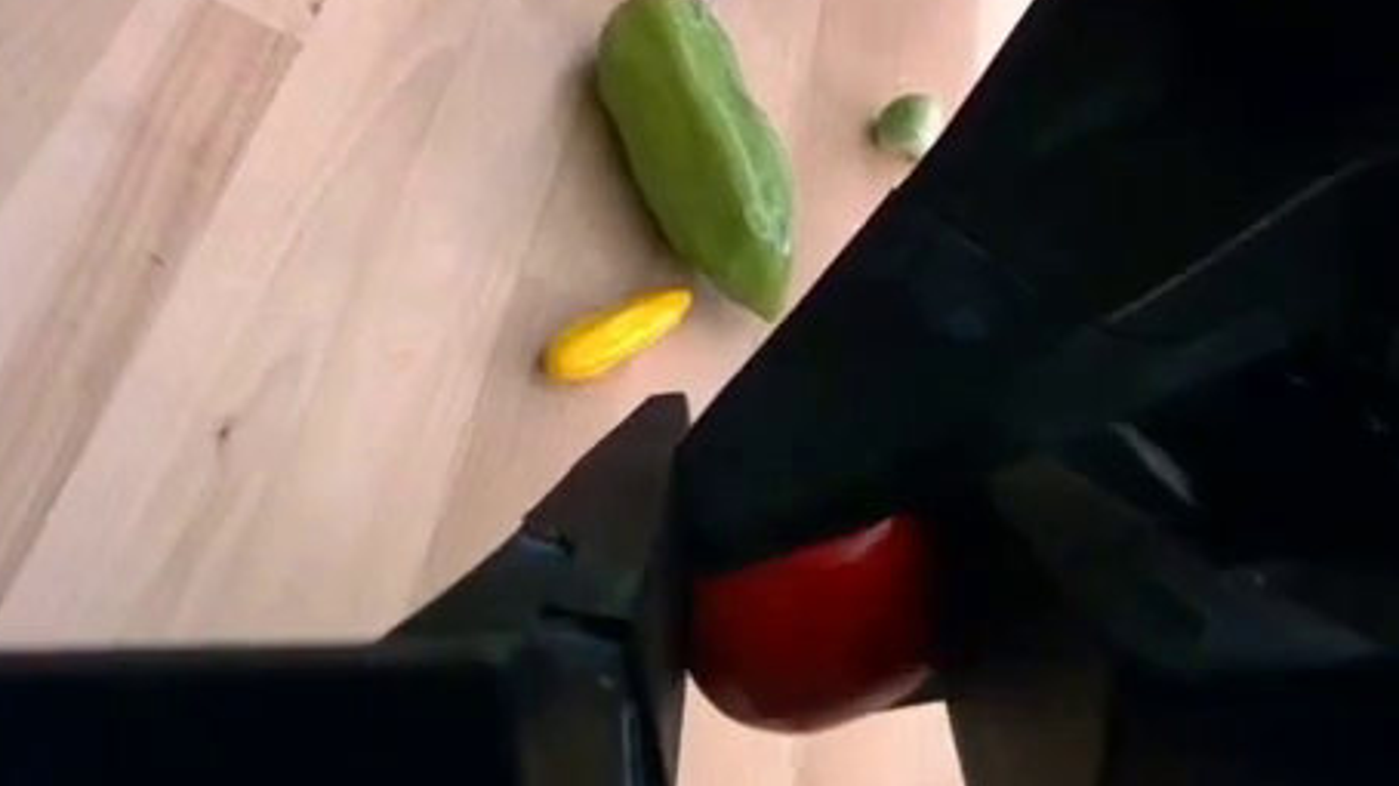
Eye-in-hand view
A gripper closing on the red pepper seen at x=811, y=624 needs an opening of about 2.2 centimeters.
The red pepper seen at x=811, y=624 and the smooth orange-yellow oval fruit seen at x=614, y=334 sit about 25.6 centimeters from each other.
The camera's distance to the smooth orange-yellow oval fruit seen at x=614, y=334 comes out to 33.8 centimeters.
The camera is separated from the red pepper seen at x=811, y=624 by 8.5 centimeters.
